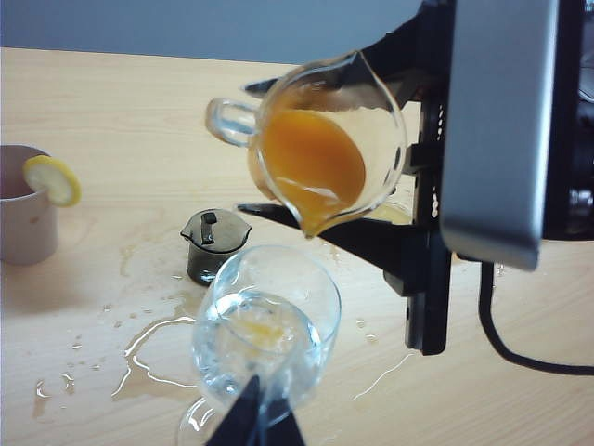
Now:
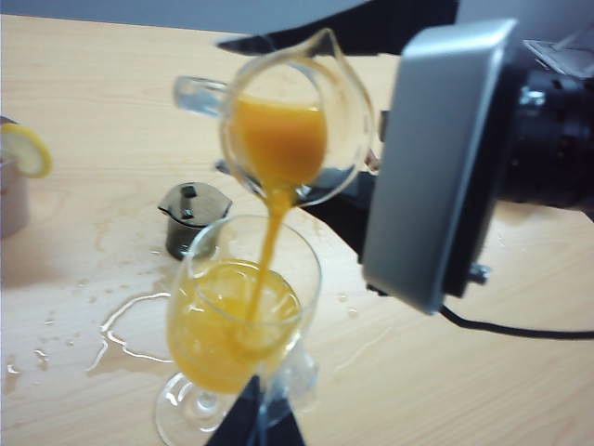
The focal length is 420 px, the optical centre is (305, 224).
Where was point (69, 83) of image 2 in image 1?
[96, 113]
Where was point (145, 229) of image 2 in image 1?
[167, 255]
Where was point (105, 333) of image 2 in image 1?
[129, 357]
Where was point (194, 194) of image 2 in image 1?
[215, 220]
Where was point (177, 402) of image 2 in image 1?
[199, 427]
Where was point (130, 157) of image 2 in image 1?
[153, 184]
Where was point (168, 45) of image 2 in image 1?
[190, 76]
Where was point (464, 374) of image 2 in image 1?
[487, 402]
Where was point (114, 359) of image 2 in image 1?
[138, 383]
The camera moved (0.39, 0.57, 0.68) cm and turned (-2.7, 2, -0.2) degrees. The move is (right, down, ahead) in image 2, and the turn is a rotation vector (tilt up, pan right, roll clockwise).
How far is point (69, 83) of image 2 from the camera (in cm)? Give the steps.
Same point in image 1: (96, 113)
Lens distortion: small
Without the rotation = (96, 113) rotated by (2.7, -2, 0.2) degrees = (75, 88)
Shift in x = 75 − 69 = 6 px, too small to triangulate
Estimated depth ≈ 55.3 cm
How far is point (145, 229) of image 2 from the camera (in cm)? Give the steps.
Same point in image 1: (167, 255)
Lens distortion: small
Without the rotation = (167, 255) rotated by (2.7, -2, 0.2) degrees = (151, 235)
Shift in x = 151 − 145 = 6 px, too small to triangulate
Estimated depth ≈ 43.6 cm
